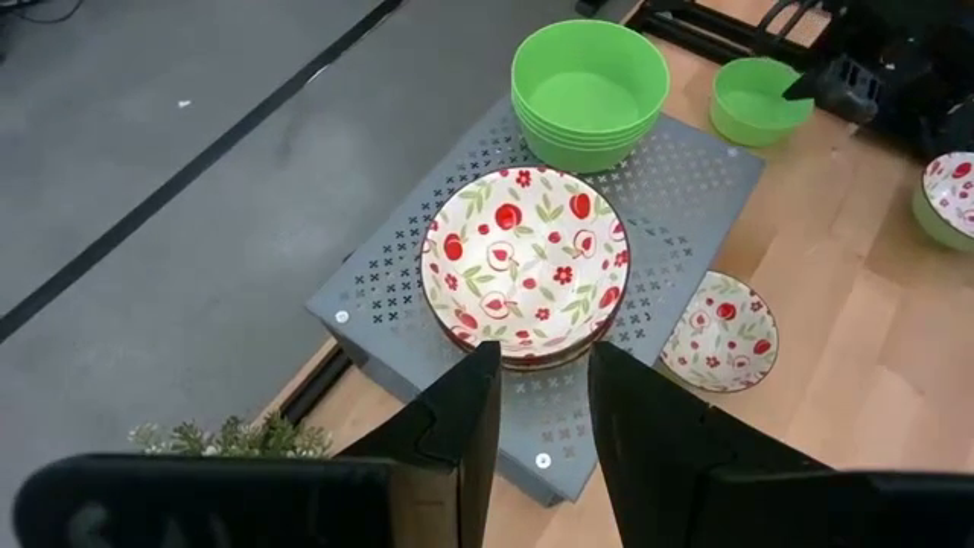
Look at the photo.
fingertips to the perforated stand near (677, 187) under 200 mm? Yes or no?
no
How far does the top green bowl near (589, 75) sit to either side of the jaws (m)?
right by 0.075
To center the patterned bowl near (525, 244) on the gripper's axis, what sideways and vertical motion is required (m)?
right by 0.012, down by 0.035
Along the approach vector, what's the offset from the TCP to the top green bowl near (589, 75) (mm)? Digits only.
370
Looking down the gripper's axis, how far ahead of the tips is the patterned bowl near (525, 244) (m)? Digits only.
0.223
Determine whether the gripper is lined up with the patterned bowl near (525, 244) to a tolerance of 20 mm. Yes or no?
no
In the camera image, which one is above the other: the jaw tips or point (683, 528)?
the jaw tips
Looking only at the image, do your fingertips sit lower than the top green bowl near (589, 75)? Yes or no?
yes
